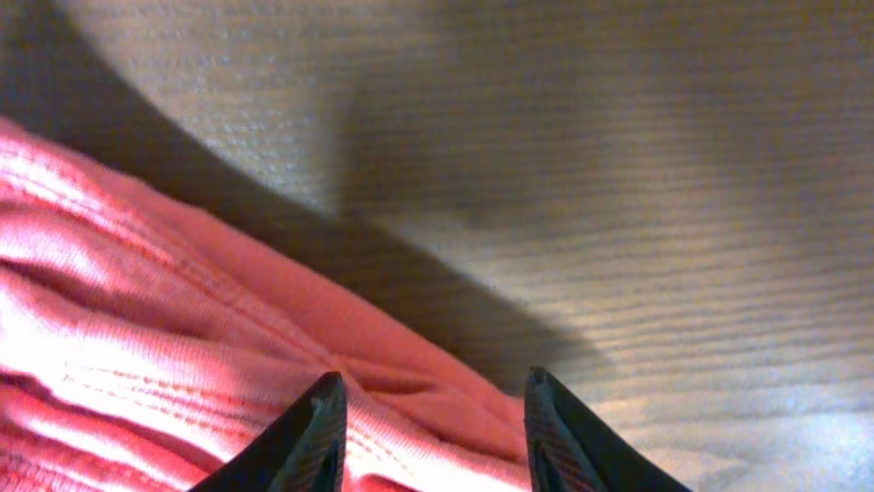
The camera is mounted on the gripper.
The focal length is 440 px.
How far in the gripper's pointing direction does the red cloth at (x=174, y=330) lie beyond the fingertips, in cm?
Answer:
2.0 centimeters
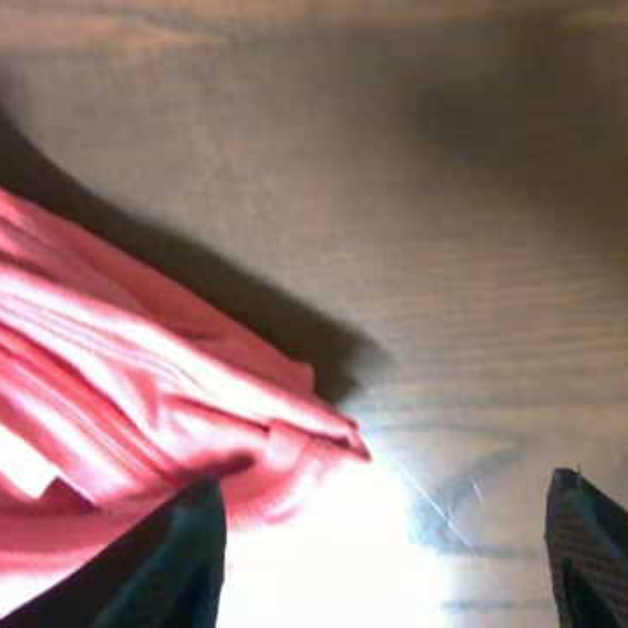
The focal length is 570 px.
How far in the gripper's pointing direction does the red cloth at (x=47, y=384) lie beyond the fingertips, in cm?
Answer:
8.5 centimeters
